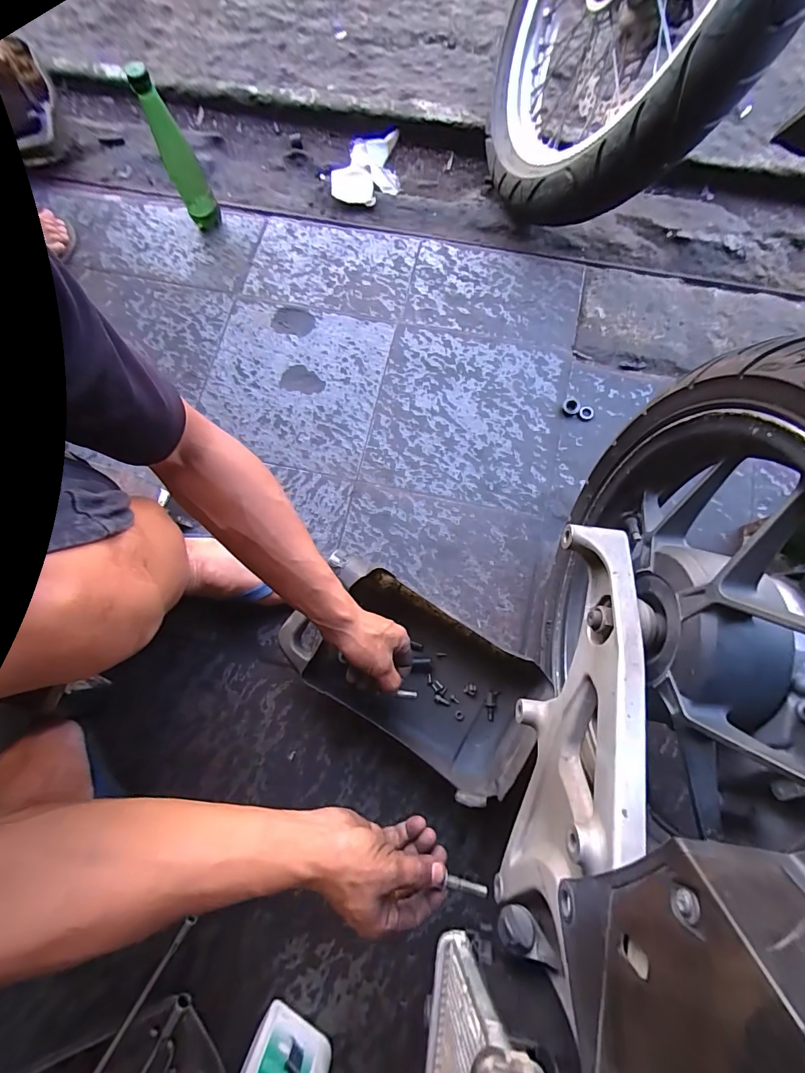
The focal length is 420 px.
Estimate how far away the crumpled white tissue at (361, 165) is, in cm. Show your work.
Edges: (365, 139), (366, 207)
Real size ≈ 14.2 cm
Size in the image = √((366 - 365)² + (207 - 139)²) = 68 px
Depth = focal length × real size / size in the image = 420 × 14.2 / 68 = 87.7 cm
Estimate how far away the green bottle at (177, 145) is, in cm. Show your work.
Edges: (130, 62), (214, 228)
Real size ≈ 30.3 cm
Size in the image = √((214 - 130)² + (228 - 62)²) = 186 px
Depth = focal length × real size / size in the image = 420 × 30.3 / 186 = 68.4 cm
